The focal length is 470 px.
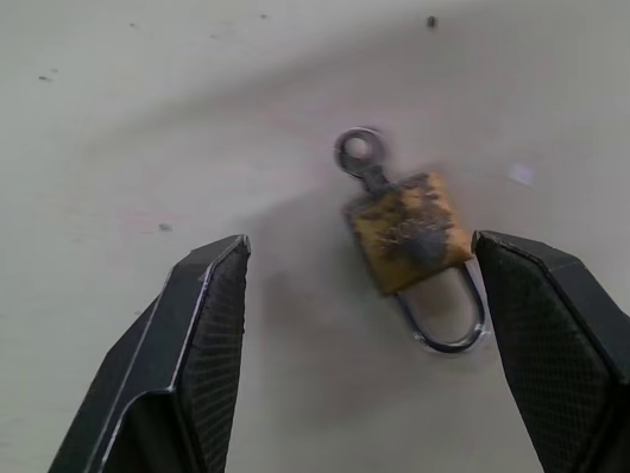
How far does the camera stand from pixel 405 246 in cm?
10.0

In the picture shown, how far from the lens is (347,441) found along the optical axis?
92 millimetres

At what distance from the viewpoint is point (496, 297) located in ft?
0.309

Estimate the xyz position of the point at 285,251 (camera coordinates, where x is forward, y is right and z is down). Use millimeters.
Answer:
(113, -7, 4)

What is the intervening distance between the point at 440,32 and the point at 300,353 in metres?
0.092

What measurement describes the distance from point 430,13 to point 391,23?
1.1 cm

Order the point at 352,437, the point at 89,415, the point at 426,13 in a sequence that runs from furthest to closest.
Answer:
the point at 426,13 > the point at 352,437 > the point at 89,415

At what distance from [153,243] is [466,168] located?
0.260ft

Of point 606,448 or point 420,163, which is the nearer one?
point 606,448

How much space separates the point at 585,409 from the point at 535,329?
1.5 centimetres

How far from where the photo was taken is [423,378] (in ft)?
0.331

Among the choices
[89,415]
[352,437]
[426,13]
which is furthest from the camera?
[426,13]

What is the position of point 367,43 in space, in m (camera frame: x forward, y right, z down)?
(0.126, 0.014, -0.052)

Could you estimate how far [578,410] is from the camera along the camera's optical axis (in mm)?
65

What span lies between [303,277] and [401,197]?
0.096 feet

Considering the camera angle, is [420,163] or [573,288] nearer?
[573,288]

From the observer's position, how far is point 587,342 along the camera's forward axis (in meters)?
0.062

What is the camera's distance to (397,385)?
10.0cm

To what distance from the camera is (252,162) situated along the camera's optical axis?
0.119 metres

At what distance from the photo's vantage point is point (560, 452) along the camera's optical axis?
0.070m

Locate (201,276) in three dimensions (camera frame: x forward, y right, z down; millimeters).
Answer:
(75, -18, 6)

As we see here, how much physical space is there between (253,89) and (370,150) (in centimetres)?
3.6
